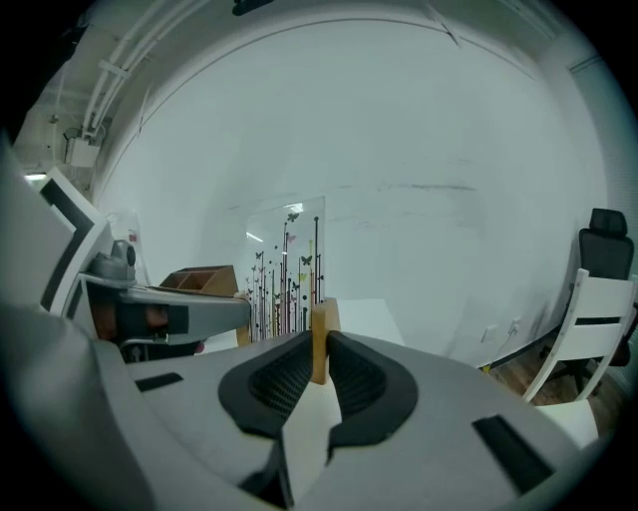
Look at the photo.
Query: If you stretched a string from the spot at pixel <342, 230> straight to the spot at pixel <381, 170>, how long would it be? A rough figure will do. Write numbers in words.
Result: two hundred fifty-four millimetres
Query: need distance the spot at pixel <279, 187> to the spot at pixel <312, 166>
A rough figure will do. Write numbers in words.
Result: one hundred forty-seven millimetres
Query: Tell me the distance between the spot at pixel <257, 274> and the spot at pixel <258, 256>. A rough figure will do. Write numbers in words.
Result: sixteen millimetres
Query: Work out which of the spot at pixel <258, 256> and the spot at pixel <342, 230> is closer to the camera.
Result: the spot at pixel <258, 256>
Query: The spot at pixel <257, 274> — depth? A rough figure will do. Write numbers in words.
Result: one hundred thirty-one millimetres
